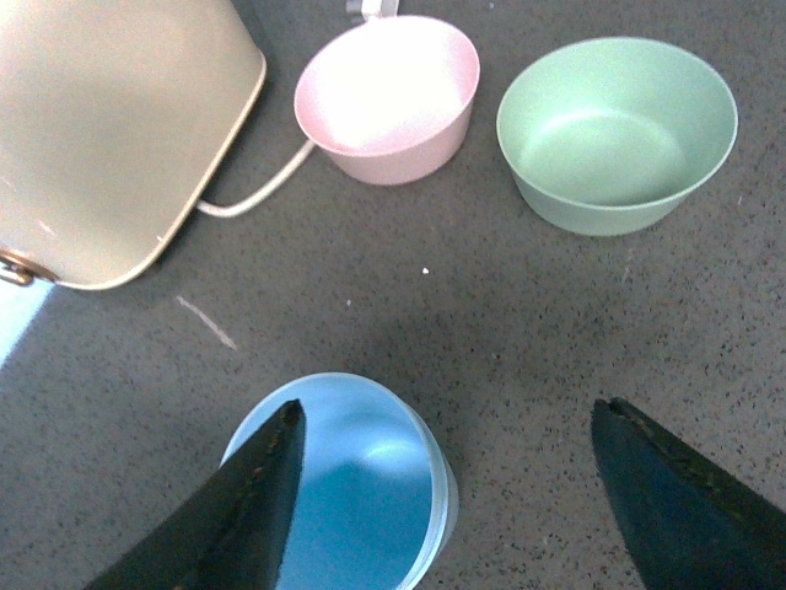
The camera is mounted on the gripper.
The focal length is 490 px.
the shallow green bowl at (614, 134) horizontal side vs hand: right
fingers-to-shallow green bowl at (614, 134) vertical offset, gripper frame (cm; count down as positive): -1.1
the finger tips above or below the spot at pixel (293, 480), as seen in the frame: above
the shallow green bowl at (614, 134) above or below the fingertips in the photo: above
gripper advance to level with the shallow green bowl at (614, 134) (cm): 22.4
